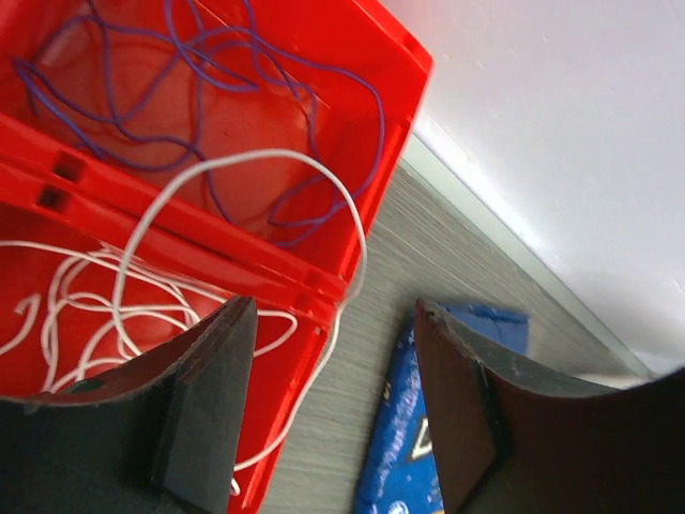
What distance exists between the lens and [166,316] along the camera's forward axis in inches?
8.13

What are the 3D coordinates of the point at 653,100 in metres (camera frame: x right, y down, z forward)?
(0.149, -0.077, 0.200)

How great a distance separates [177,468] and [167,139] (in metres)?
0.165

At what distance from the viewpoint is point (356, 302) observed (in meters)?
0.283

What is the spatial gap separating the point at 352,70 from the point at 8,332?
19.3 cm

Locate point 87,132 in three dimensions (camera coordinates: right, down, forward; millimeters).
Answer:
(-111, -55, 180)

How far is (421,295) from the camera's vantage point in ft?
1.049

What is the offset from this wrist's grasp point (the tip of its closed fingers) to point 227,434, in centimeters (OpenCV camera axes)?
(-2.6, 2.7, -4.2)

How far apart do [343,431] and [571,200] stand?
23.7 centimetres

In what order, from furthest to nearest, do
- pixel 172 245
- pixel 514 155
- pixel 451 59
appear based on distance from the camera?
pixel 514 155 > pixel 451 59 > pixel 172 245

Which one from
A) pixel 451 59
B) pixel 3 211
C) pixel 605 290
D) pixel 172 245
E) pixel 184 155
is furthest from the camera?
pixel 605 290

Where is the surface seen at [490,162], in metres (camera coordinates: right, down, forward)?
(0.109, -0.072, 0.309)

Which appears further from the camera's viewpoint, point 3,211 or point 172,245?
point 3,211

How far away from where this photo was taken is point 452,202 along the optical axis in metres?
0.328

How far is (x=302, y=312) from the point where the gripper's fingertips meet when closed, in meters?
0.020

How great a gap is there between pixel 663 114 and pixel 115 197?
0.805 ft

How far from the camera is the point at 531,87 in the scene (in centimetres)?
22.4

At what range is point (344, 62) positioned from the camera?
0.675 feet

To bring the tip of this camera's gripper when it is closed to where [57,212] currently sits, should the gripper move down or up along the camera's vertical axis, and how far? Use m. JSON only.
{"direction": "up", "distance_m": 0.031}

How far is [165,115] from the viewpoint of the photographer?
0.648ft

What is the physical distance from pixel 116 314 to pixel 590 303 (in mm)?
510

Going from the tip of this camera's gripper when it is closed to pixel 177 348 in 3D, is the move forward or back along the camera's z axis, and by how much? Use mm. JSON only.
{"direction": "back", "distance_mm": 51}

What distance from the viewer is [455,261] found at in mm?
340

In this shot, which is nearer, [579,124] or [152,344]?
[152,344]

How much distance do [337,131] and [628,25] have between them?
0.147 meters

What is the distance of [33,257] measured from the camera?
174 millimetres

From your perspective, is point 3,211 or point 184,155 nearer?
point 3,211
